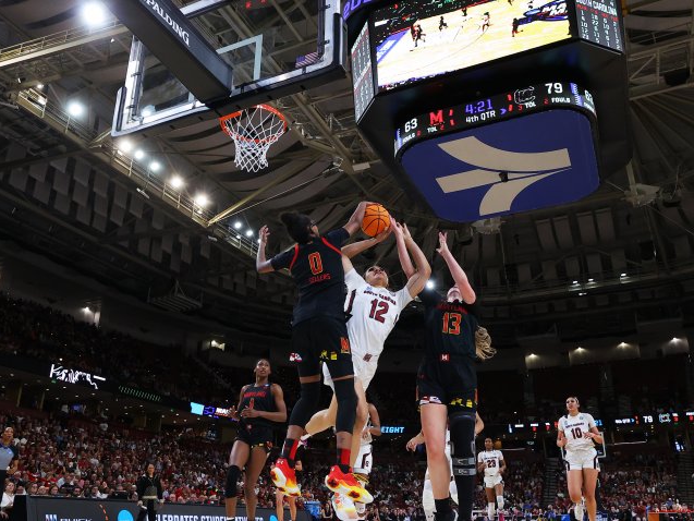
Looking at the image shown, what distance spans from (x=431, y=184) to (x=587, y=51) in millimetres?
2906

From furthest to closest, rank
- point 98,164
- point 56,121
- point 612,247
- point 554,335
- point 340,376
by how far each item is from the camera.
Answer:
point 554,335 > point 612,247 > point 98,164 > point 56,121 > point 340,376

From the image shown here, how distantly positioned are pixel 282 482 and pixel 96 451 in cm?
2386

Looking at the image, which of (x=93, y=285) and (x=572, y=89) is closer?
(x=572, y=89)

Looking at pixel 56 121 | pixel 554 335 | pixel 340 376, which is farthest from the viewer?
pixel 554 335

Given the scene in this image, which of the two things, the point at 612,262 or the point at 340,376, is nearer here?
the point at 340,376

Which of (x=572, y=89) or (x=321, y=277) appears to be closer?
(x=321, y=277)

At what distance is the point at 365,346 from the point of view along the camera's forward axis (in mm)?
6271

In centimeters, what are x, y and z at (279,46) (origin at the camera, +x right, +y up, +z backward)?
(-185, 593, -1793)

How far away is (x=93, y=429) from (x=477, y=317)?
25.8m

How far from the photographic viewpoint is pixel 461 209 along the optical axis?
10.1m

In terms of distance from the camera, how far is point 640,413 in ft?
114

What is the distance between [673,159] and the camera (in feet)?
81.1

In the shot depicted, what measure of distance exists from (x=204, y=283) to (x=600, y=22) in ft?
93.6

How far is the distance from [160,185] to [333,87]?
7414 millimetres

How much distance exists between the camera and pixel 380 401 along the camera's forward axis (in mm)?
41602

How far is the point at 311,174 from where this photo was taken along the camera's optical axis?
1002 inches

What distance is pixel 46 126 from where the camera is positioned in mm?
20323

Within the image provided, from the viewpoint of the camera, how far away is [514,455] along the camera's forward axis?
3997 cm

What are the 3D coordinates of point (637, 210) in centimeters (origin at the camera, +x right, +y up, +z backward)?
(1428, 244, -3062)

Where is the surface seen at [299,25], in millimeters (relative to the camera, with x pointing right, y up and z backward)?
(-1322, 6548, -18021)

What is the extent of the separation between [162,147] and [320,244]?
19.4 metres

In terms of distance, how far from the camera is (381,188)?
87.6ft
